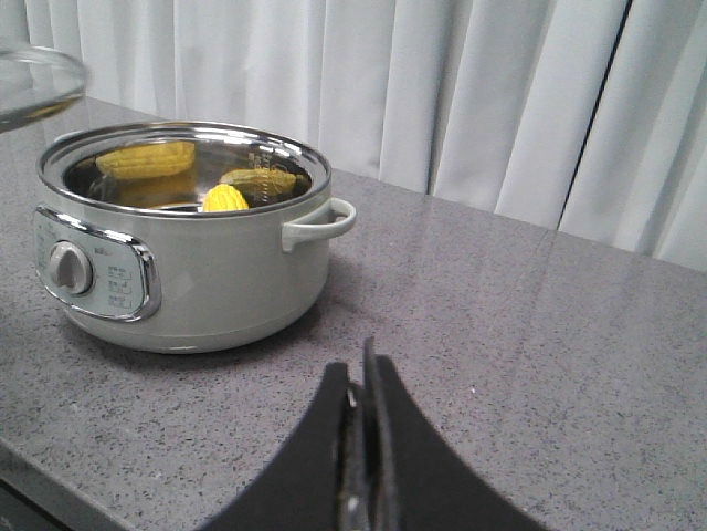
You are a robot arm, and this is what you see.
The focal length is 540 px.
nearest pick (the point at column 589, row 89, the point at column 82, row 363): The point at column 82, row 363.
the point at column 604, row 448 distance from lens: 16.1 inches.
camera depth of the point at column 103, row 513: 12.6 inches.
camera-to-point at column 129, row 42 distance: 41.0 inches.
camera depth of the point at column 30, row 164: 30.9 inches.
camera depth of the point at column 487, row 82: 29.4 inches.
the point at column 103, row 513 ↔ the point at column 589, row 89 distance: 26.7 inches.
